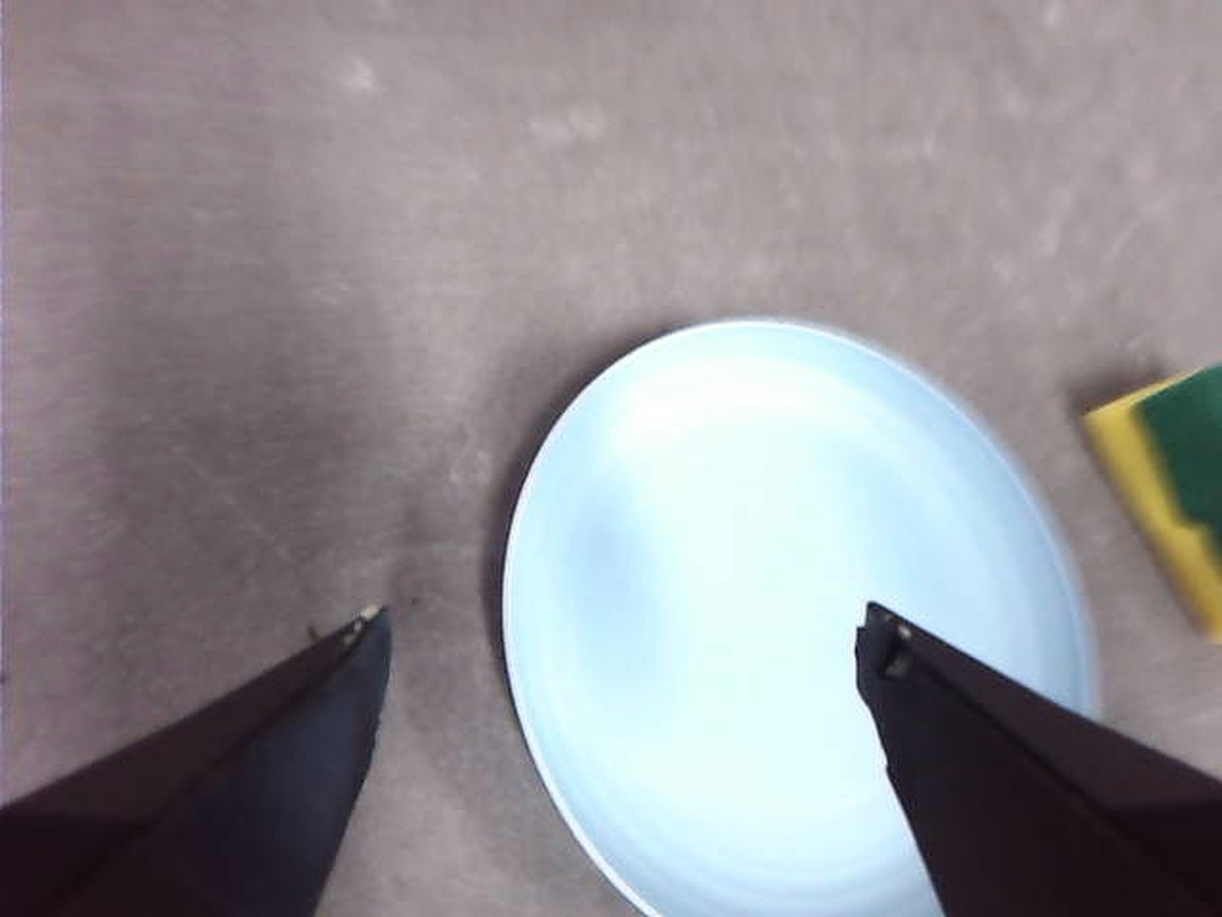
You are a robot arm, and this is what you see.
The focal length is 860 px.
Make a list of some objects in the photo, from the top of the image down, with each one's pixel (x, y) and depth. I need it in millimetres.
- green and yellow sponge: [1159, 446]; 363 mm
- light blue plate: [699, 545]; 289 mm

